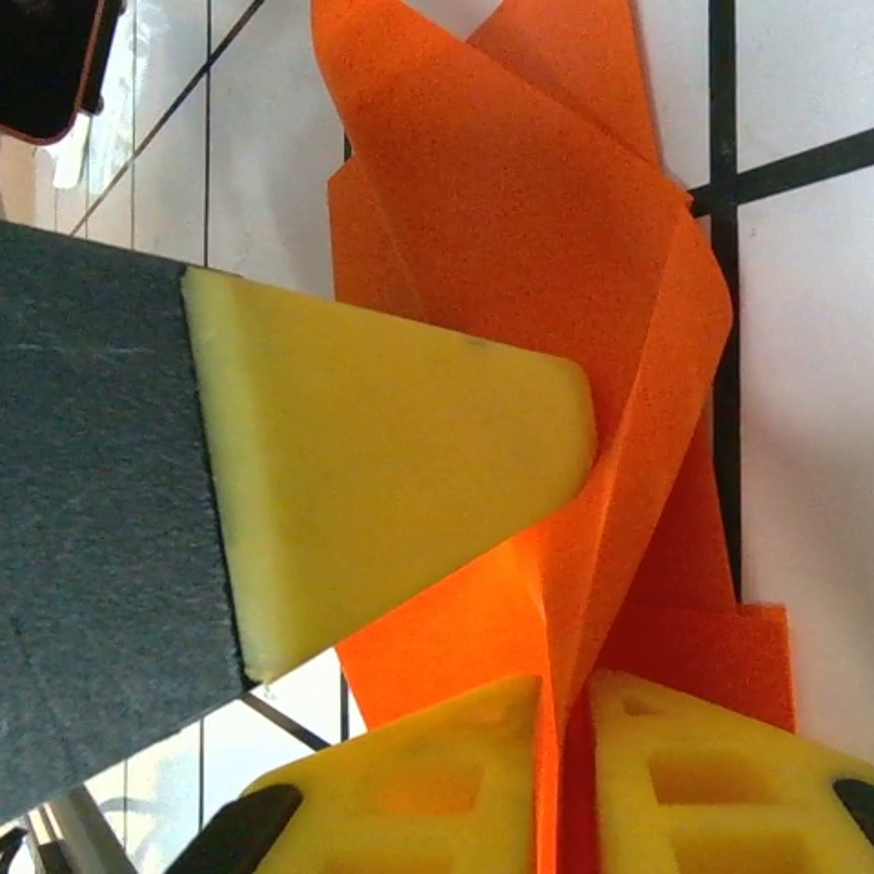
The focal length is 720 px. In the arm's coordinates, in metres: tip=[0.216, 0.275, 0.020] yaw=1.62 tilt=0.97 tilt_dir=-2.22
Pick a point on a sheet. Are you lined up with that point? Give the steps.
Sheet: pixel (510, 203)
Spot straight below the gripper: (563, 710)
Gap right in the picture ≈ -0.014 m
Gap up in the picture ≈ 0.074 m
Picture right, in the arm's axes = (cos(yaw), sin(yaw)) = (cos(1.62), sin(1.62)) = (-0.049, 0.999)
Picture up, in the arm's axes = (-sin(yaw), cos(yaw)) = (-0.999, -0.049)
Move = gap right × picture right + gap up × picture up = -0.014 × (-0.049, 0.999) + 0.074 × (-0.999, -0.049) = (-0.073, -0.018) m
New position = tip + move = (0.216, 0.275) + (-0.073, -0.018) = (0.143, 0.257) m
Length of the move = √((-0.073)² + (-0.018)²) = 0.075 m
Lined up (within 0.02 m)? 0.075 ≥ 0.02, so no
